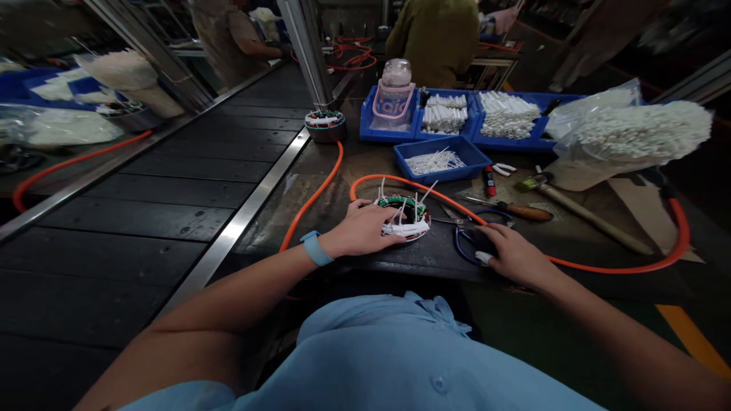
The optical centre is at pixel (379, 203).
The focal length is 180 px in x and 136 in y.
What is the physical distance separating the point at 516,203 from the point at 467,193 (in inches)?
4.53

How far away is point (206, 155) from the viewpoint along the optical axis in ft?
1.75

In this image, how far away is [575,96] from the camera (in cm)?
51.2

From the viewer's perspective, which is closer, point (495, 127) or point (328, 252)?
point (328, 252)

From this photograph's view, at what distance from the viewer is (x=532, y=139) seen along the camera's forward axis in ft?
1.57

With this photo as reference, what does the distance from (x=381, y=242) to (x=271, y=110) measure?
842 millimetres

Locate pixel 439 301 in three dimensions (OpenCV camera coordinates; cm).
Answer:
(13.0, 28.2, 38.9)

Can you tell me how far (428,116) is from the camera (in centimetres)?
51.7

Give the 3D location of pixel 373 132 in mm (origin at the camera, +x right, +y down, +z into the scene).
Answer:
(-17, -272, 515)

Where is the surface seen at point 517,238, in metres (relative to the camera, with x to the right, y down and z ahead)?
(0.232, 0.077, 0.300)

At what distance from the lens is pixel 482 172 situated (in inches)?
18.65

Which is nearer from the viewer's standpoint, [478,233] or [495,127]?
[478,233]

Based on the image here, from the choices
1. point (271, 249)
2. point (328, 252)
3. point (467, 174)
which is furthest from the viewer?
point (467, 174)

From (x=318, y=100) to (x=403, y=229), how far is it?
57.3cm

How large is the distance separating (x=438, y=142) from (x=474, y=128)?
113 millimetres

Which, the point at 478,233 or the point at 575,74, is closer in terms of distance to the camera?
the point at 478,233

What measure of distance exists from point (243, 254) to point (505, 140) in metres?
0.73

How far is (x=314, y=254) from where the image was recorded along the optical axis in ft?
0.72

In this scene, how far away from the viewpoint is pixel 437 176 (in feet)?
1.31

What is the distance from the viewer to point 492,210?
0.39 m

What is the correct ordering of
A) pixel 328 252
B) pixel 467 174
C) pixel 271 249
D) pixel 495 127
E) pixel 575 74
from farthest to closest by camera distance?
1. pixel 575 74
2. pixel 495 127
3. pixel 467 174
4. pixel 271 249
5. pixel 328 252

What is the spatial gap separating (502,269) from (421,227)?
0.15m

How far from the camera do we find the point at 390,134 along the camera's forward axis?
1.682ft
